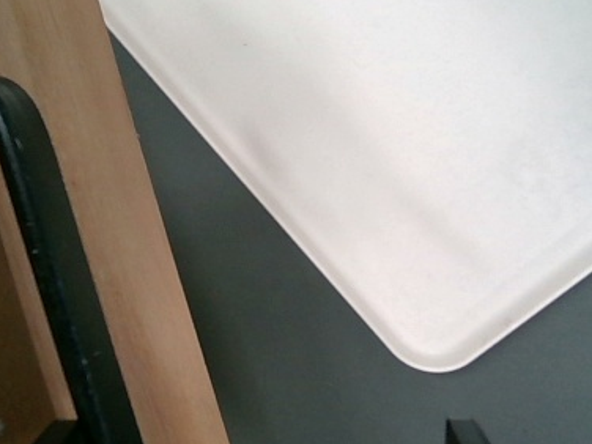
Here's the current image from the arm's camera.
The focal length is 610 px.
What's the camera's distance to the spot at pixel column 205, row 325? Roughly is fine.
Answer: Roughly 44 cm.
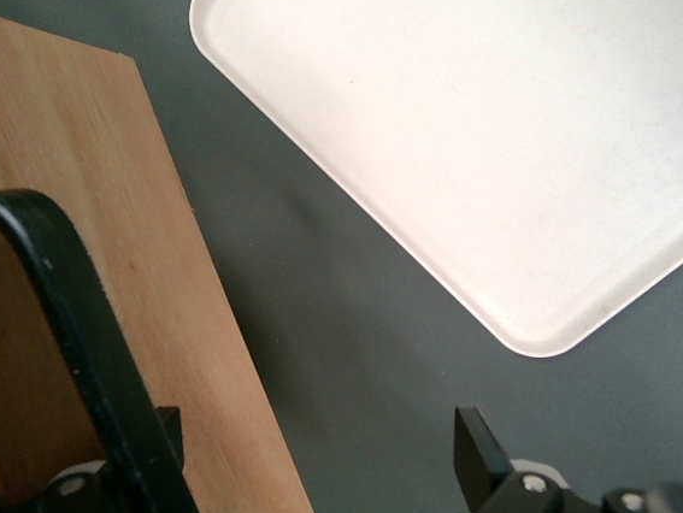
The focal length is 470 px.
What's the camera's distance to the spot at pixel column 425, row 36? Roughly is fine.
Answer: Roughly 32 cm.
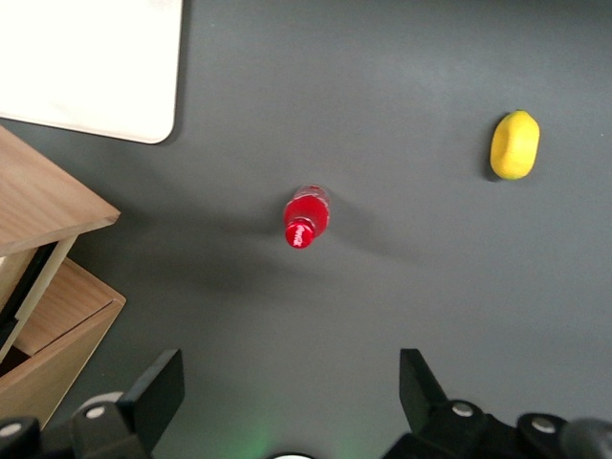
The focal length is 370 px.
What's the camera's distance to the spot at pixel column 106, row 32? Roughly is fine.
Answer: Roughly 49 cm.
